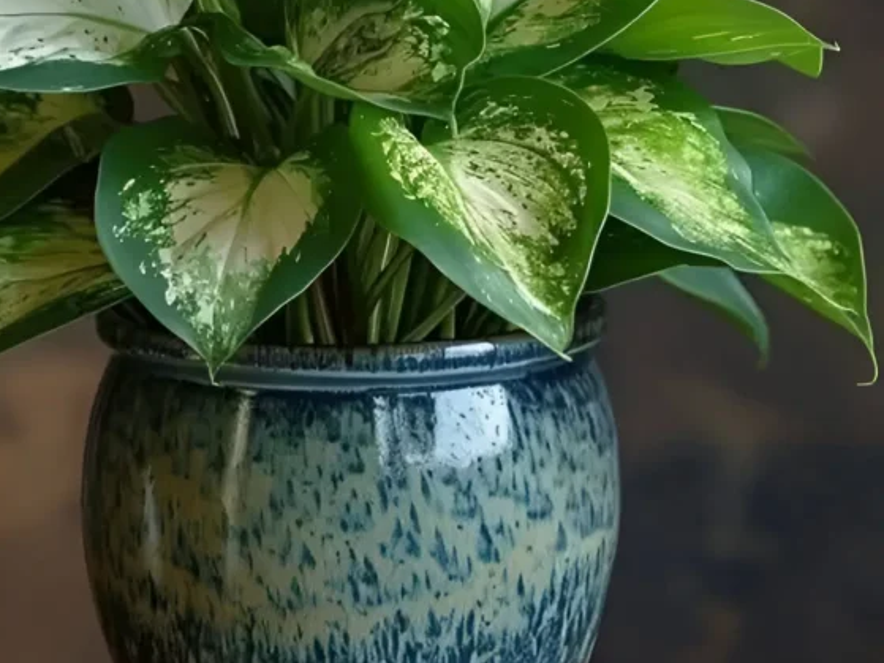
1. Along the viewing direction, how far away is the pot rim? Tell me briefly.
Depth: 1.086 meters.
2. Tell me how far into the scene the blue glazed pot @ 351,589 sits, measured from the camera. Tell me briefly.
1.081 meters, roughly.
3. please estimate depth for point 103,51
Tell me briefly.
1.076 meters, roughly.
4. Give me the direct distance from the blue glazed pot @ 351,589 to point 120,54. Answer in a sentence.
That's roughly 0.198 meters.
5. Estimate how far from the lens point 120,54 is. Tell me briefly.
Roughly 1.073 meters.
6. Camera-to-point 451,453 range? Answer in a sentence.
The depth is 1.089 meters.
